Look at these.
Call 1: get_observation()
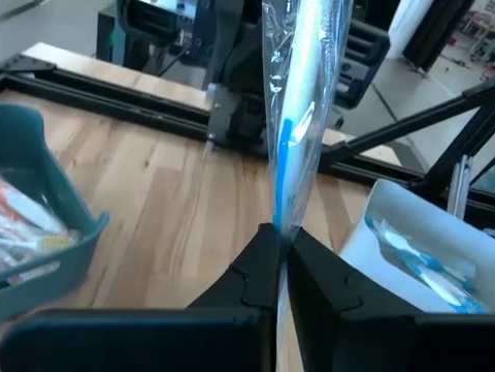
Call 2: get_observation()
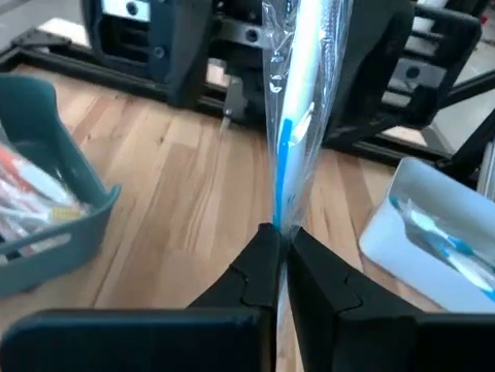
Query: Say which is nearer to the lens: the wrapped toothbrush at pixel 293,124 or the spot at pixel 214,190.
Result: the wrapped toothbrush at pixel 293,124
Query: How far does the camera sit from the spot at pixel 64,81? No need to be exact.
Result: 0.49 meters
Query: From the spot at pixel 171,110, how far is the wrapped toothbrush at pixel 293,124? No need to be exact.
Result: 0.46 meters
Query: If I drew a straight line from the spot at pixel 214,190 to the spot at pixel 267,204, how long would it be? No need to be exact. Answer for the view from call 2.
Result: 0.07 meters
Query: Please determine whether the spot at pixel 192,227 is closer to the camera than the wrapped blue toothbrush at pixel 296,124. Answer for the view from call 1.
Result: no
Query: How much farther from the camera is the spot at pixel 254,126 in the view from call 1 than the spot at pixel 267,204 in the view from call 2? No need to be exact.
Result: 0.11 meters
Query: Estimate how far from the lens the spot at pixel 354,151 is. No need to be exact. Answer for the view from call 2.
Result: 0.56 meters
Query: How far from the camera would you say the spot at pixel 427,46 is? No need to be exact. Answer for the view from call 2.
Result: 0.16 meters
